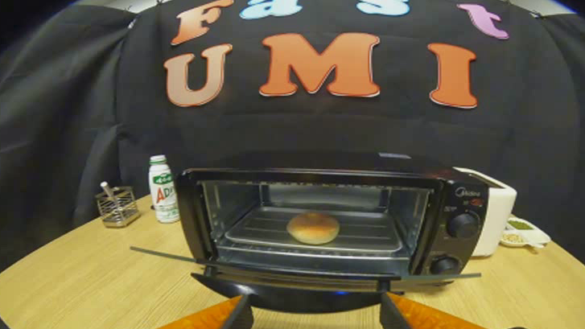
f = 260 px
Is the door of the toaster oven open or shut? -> The door of the toaster oven is open.
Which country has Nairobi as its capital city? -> Kenya
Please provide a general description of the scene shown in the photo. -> A black toaster oven containing a round, browned bun stands on a table, with a white and green bottle and a small wire holder to its left and a white appliance to its right. Behind the table hangs a dark cloth decorated with large colourful letters. Parts of a gripper with orange pieces are visible at the bottom edge.
Is the point at (163, 190) in excess of 0.8 m from the lens? -> no
Does the small white plate at (525, 233) appear deeper in the image than the white appliance at (495, 211)? -> yes
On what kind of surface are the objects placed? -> A light wood-coloured tabletop
is the black toaster oven at (308, 165) further away than 0.19 m from cam -> yes
